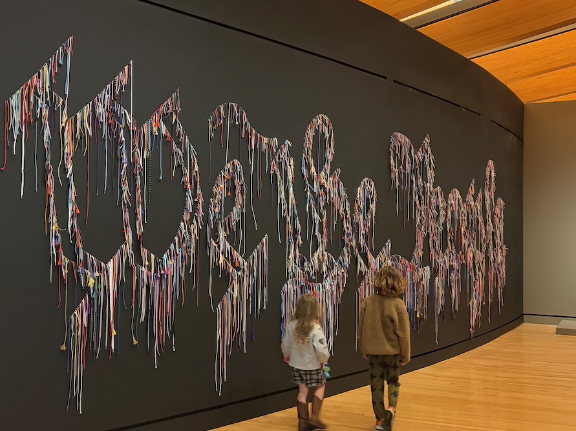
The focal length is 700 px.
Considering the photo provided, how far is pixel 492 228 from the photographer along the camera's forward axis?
9802mm

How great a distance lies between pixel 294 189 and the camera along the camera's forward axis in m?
5.68

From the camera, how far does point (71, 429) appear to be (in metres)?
4.01

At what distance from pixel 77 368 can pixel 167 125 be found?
1651mm

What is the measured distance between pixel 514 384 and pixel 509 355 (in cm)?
178

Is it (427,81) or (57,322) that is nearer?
(57,322)

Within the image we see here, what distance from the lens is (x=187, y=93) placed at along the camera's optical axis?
477 cm

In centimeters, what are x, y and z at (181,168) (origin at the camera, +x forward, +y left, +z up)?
(467, 72, 31)

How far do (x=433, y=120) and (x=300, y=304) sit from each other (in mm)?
3821

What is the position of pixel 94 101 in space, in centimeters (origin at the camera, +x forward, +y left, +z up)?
(419, 117, 69)

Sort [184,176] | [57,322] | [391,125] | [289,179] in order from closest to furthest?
[57,322] → [184,176] → [289,179] → [391,125]

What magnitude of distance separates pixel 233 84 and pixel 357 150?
1.77 metres

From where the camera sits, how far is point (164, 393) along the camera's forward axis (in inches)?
178

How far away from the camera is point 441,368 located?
747 cm

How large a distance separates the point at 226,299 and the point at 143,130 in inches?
52.7

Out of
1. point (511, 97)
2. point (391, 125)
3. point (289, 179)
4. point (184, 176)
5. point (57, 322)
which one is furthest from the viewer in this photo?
point (511, 97)

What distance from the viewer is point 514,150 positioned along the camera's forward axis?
10.8 metres

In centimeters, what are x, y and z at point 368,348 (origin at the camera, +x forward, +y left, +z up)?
(493, -55, -92)

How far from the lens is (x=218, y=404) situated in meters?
4.88

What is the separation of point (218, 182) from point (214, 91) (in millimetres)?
642

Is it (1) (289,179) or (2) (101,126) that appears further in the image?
(1) (289,179)

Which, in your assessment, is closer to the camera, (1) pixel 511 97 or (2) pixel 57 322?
(2) pixel 57 322

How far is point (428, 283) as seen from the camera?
306 inches
